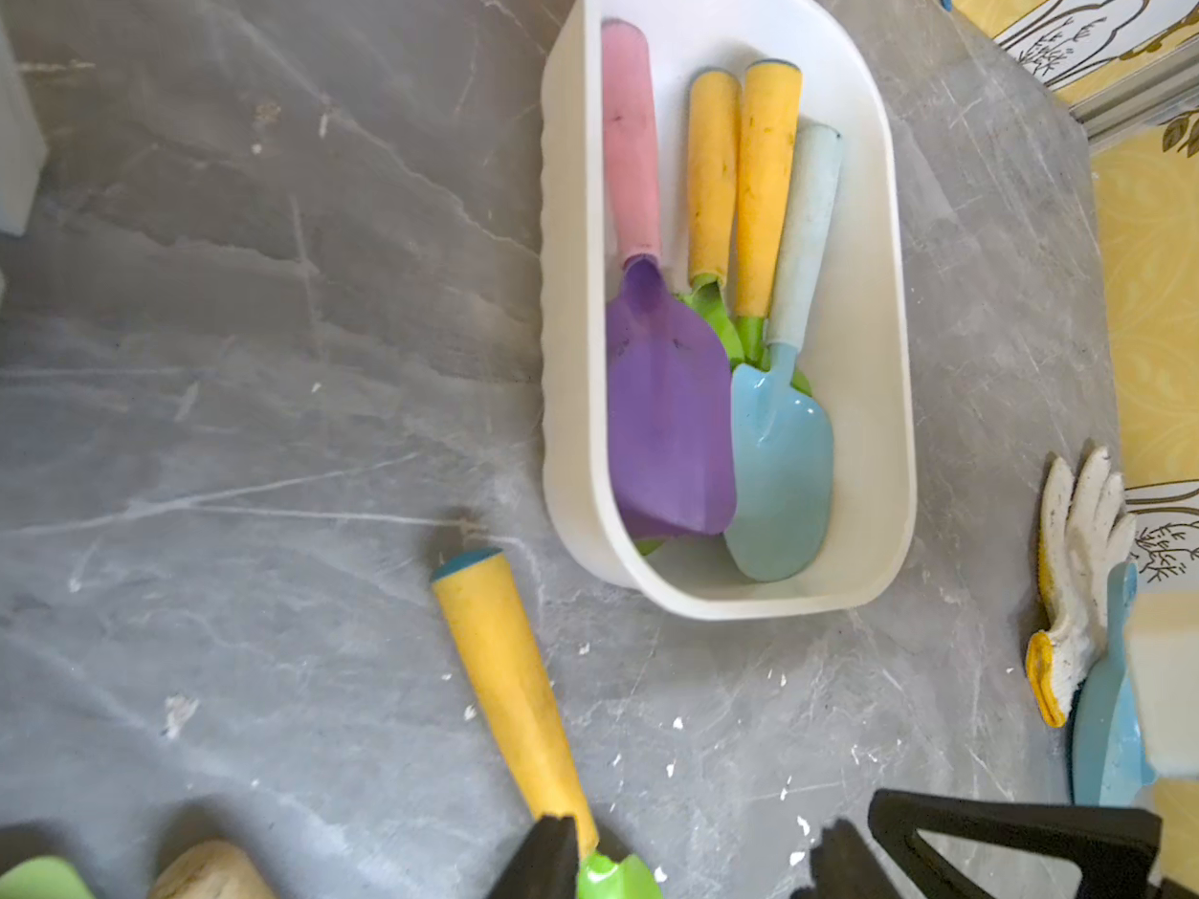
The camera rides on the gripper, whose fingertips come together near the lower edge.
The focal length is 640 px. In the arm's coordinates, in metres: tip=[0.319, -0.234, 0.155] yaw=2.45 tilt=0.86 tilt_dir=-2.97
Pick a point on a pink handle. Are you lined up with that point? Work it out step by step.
Pink handle: pixel (631, 133)
Spot straight below the gripper: (407, 710)
Error right in the image ≈ 0.063 m
Error up in the image ≈ 0.204 m
Image right, in the arm's axes = (cos(yaw), sin(yaw)) = (cos(2.45), sin(2.45)) = (-0.770, 0.638)
Image up, in the arm's axes = (-sin(yaw), cos(yaw)) = (-0.638, -0.770)
Move = error right · image right + error up · image up = 0.063 · (-0.770, 0.638) + 0.204 · (-0.638, -0.770) = (-0.179, -0.117) m
New position = tip + move = (0.319, -0.234) + (-0.179, -0.117) = (0.140, -0.351) m
Length of the move = √((-0.179)² + (-0.117)²) = 0.214 m
Lined up (within 0.02 m)? 0.214 ≥ 0.02, so no
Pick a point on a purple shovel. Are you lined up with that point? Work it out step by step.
Purple shovel: pixel (669, 363)
Spot straight below the gripper: (407, 710)
Error right in the image ≈ 0.074 m
Error up in the image ≈ 0.114 m
Image right, in the arm's axes = (cos(yaw), sin(yaw)) = (cos(2.45), sin(2.45)) = (-0.770, 0.638)
Image up, in the arm's axes = (-sin(yaw), cos(yaw)) = (-0.638, -0.770)
Move = error right · image right + error up · image up = 0.074 · (-0.770, 0.638) + 0.114 · (-0.638, -0.770) = (-0.130, -0.041) m
New position = tip + move = (0.319, -0.234) + (-0.130, -0.041) = (0.189, -0.275) m
Length of the move = √((-0.130)² + (-0.041)²) = 0.136 m
Lined up (within 0.02 m)? 0.136 ≥ 0.02, so no
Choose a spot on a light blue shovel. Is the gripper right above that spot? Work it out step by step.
Light blue shovel: pixel (777, 420)
Spot straight below the gripper: (407, 710)
Error right in the image ≈ 0.152 m
Error up in the image ≈ 0.110 m
Image right, in the arm's axes = (cos(yaw), sin(yaw)) = (cos(2.45), sin(2.45)) = (-0.770, 0.638)
Image up, in the arm's axes = (-sin(yaw), cos(yaw)) = (-0.638, -0.770)
Move = error right · image right + error up · image up = 0.152 · (-0.770, 0.638) + 0.110 · (-0.638, -0.770) = (-0.187, 0.012) m
New position = tip + move = (0.319, -0.234) + (-0.187, 0.012) = (0.132, -0.222) m
Length of the move = √((-0.187)² + 0.012²) = 0.187 m
Lined up (within 0.02 m)? 0.187 ≥ 0.02, so no
